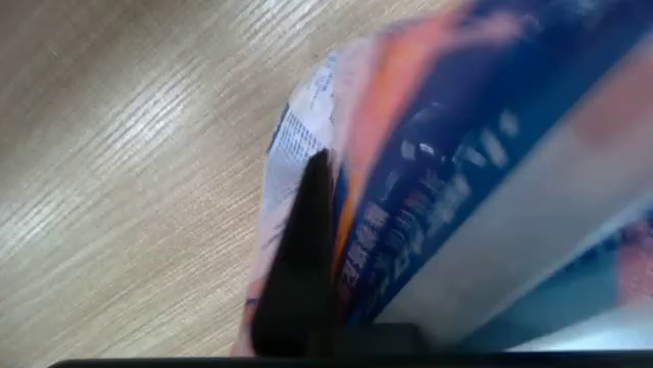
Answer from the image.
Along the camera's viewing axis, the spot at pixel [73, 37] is 7 inches out.
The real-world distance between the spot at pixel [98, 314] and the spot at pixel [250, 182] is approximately 6 inches.
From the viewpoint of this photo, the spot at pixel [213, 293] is 9 inches away.
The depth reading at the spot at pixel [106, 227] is 9 inches.
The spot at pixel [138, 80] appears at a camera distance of 8 inches.
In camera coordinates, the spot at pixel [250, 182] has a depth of 8 inches.
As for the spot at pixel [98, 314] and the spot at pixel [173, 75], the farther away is the spot at pixel [98, 314].
